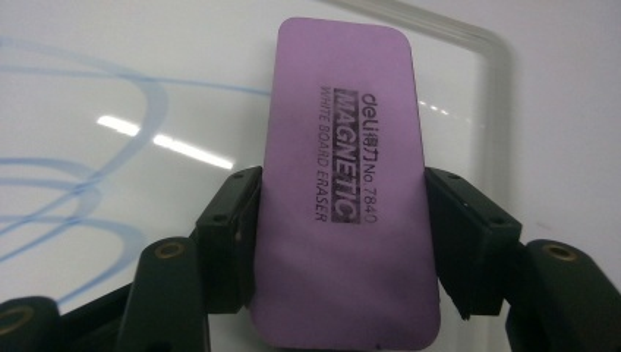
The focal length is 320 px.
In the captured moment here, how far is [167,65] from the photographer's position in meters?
0.137

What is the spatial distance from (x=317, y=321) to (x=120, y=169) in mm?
91

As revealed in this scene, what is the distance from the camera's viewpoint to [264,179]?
84mm

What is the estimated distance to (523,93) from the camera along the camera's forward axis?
163 mm

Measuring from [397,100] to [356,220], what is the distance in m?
0.038

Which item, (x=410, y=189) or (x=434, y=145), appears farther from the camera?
(x=434, y=145)

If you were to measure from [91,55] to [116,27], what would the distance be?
0.018 m

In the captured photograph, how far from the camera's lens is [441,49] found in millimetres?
163

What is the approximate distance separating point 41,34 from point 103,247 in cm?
9.9

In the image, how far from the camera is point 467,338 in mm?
111

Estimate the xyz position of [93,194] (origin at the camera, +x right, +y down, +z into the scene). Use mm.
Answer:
(-77, 7, 113)

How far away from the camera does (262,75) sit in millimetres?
142

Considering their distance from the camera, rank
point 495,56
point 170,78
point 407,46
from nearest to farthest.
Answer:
point 407,46 < point 170,78 < point 495,56

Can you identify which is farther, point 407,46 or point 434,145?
point 434,145

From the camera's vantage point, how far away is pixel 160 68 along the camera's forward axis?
5.36 inches

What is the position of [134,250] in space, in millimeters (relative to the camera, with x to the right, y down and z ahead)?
(-60, 25, 108)

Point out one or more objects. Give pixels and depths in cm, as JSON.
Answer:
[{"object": "purple magnetic whiteboard eraser", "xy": [344, 147], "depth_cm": 8.6}]

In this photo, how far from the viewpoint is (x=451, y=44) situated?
0.165 metres
